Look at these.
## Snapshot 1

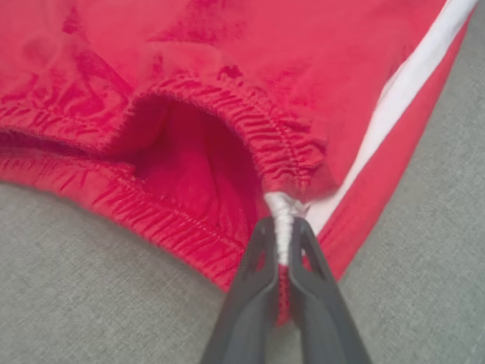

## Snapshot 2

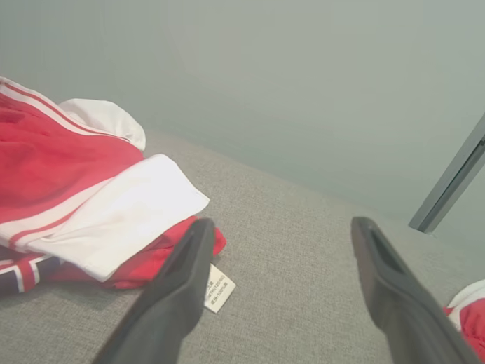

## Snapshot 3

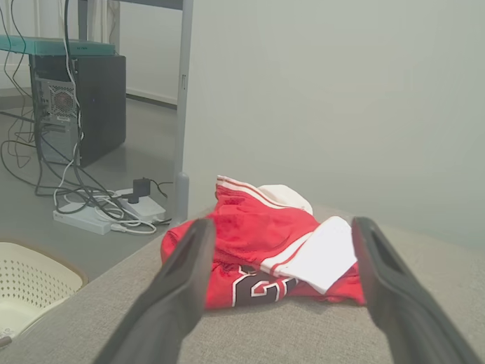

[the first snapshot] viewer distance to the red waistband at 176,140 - 0.18 m
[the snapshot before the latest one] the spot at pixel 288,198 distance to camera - 0.40 m
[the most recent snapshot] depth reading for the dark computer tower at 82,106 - 1.49 m
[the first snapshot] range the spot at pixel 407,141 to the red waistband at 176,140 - 0.12 m
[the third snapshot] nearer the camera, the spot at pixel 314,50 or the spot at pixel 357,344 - The spot at pixel 357,344
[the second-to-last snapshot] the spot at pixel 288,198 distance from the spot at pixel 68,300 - 0.25 m
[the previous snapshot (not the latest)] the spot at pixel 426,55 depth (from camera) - 0.60 m
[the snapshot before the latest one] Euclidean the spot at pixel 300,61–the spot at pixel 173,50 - 0.24 m
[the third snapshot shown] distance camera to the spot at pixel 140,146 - 1.98 m
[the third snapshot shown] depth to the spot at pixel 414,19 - 0.66 m
